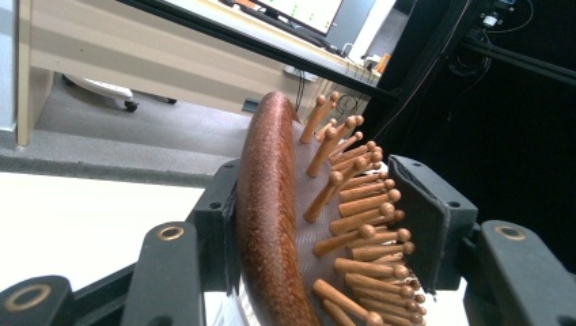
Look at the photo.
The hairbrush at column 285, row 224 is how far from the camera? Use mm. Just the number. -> 67
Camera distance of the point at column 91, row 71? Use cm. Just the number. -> 107
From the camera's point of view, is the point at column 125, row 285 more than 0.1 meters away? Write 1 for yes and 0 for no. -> 0
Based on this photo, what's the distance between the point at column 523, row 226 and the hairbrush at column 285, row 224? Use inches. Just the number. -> 53
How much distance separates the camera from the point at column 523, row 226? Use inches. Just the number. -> 43
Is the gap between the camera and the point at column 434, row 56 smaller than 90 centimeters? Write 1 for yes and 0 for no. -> 0
